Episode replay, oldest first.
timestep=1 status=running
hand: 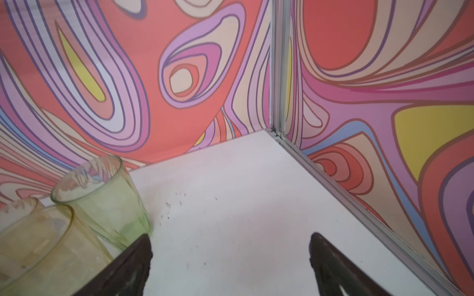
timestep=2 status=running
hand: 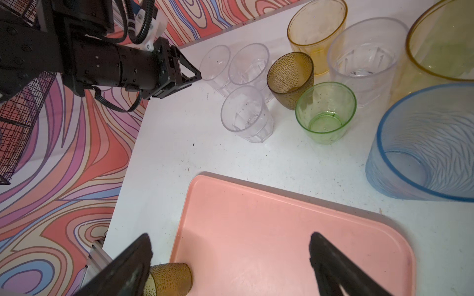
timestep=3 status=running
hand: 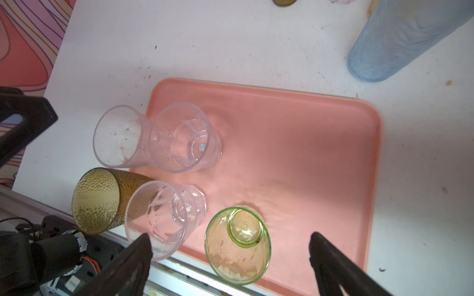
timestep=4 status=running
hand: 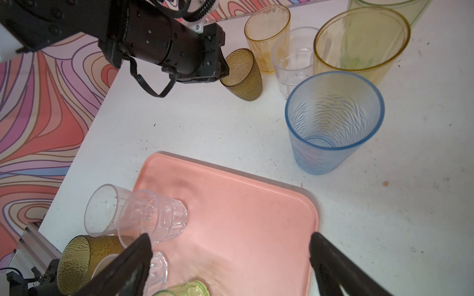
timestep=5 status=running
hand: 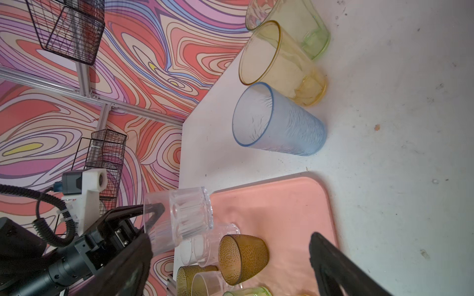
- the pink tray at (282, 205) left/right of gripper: right
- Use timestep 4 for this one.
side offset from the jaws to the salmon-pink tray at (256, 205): right 5.3 cm
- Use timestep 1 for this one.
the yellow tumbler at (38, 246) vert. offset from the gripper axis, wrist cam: down 8.5 cm
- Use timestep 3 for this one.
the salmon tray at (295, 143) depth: 25.6 cm
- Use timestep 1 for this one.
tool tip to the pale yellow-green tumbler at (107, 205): 18.9 cm
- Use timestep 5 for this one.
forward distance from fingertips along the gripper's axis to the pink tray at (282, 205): 17.3 cm
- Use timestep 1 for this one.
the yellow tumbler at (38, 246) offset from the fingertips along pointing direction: 5.7 cm
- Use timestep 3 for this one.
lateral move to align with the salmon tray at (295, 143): right 10.7 cm
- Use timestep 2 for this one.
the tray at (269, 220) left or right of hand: right
